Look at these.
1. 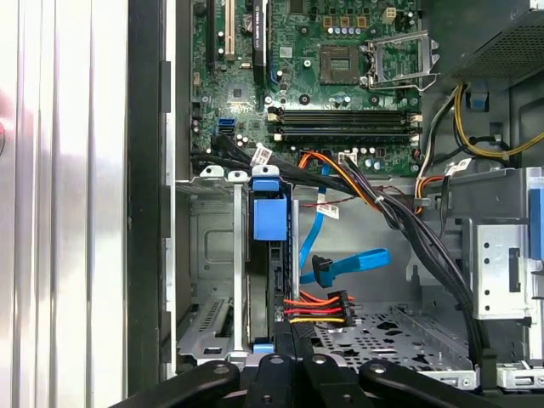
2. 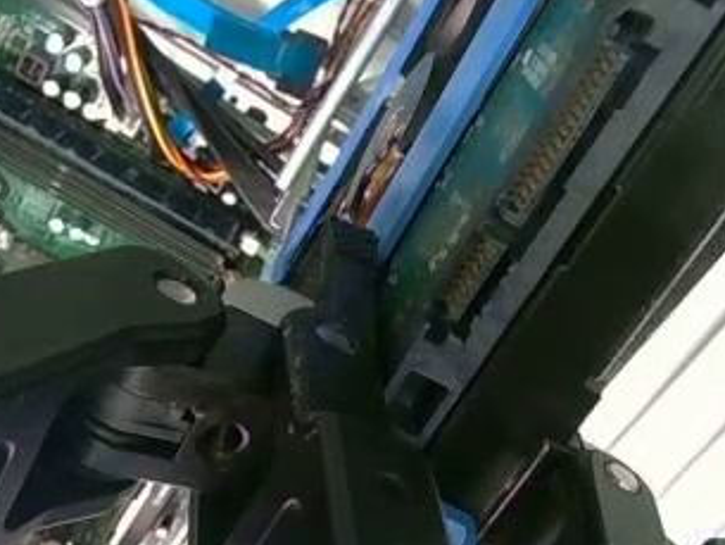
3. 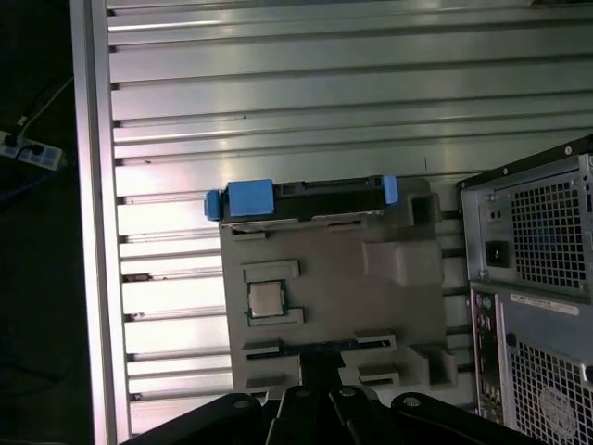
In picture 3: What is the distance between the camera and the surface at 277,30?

15.3 inches

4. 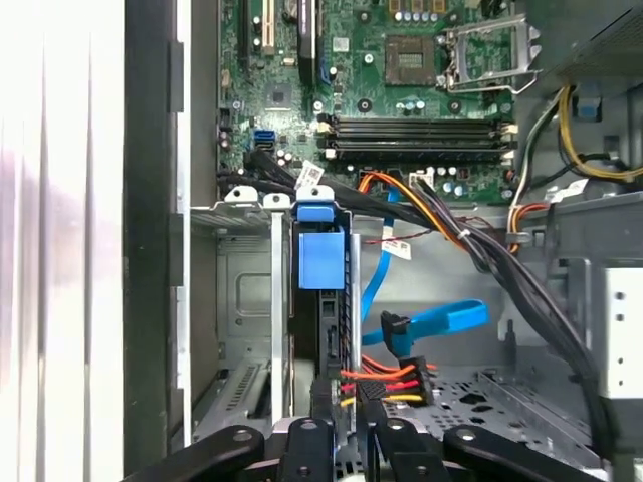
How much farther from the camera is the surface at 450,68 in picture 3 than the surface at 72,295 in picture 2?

11.5 inches

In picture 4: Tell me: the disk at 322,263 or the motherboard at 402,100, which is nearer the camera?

the disk

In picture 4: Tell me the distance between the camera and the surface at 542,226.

11.2 inches

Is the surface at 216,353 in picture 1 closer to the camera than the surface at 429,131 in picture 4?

yep

